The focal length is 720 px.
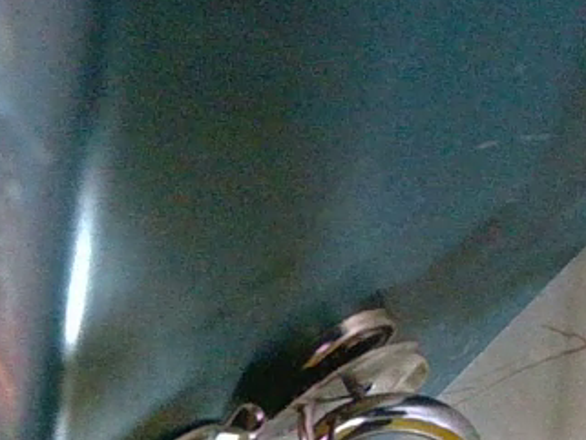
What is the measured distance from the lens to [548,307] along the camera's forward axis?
10.2 centimetres

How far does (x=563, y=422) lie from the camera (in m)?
0.104

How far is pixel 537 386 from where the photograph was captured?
0.107 meters

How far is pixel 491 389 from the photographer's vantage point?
0.116 m

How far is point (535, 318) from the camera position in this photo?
4.12 inches

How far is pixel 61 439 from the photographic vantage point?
0.191ft

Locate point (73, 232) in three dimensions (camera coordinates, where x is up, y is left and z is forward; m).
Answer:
(-0.001, 0.013, 0.043)

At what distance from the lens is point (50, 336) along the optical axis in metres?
0.050

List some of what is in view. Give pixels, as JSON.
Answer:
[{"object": "dark blue-green tin", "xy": [336, 95]}, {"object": "thin ring", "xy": [318, 437]}]

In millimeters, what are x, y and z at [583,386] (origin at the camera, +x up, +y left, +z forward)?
(-24, -43, 100)

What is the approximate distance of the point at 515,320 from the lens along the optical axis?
0.354 ft
